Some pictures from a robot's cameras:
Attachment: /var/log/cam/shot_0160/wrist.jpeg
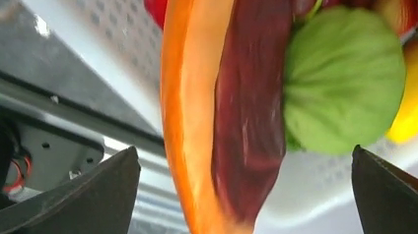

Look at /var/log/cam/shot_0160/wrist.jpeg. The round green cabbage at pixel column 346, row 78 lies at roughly 0.224 m from the camera.
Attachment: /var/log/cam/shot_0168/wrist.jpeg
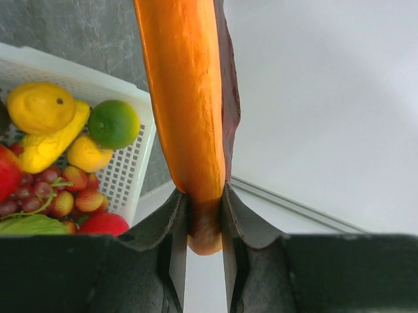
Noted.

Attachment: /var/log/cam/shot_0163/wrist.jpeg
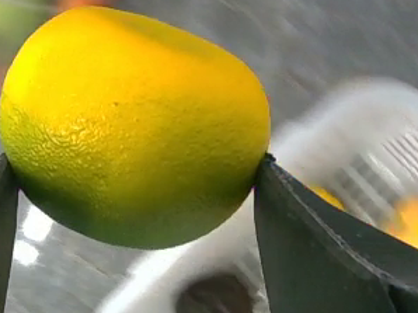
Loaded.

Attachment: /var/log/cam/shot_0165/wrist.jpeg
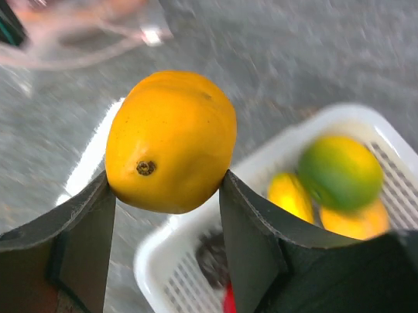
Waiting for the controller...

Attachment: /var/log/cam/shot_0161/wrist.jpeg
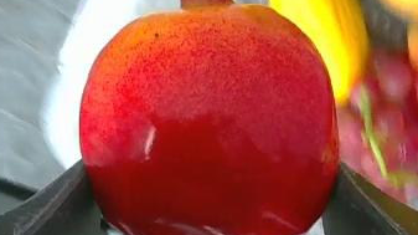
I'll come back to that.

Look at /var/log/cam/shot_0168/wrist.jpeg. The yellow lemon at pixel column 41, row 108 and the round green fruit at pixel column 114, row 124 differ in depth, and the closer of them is the yellow lemon.
